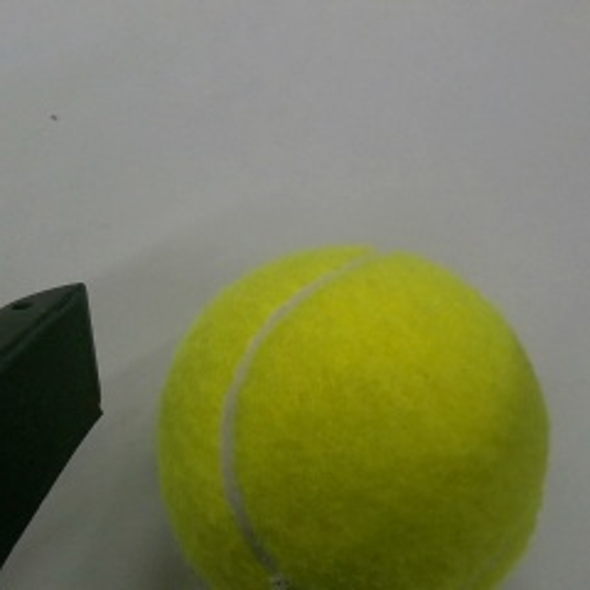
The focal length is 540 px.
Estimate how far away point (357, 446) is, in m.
0.065
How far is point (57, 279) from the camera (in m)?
0.129
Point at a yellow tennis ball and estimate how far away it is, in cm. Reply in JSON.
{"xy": [355, 426], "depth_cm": 6.5}
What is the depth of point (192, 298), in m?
0.136
